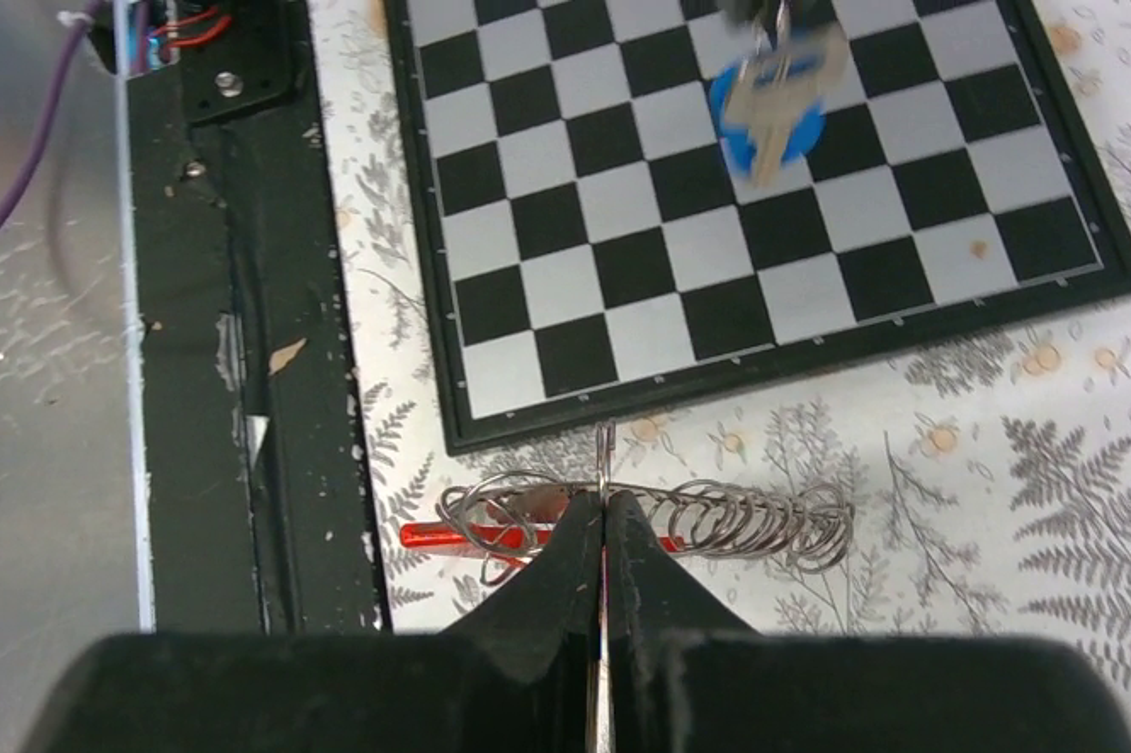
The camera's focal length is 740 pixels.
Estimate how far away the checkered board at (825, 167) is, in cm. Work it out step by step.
Actual span: about 31.7 cm
Opposite edges: (417, 227), (1084, 130)
Apparent span = sqrt((1084 - 417)^2 + (227 - 130)^2) = 674 px
Distance = focal length * actual span / apparent span = 740 * 31.7 / 674 = 34.8 cm
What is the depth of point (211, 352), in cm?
39.8
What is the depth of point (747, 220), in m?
0.34
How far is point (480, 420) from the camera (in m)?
0.35
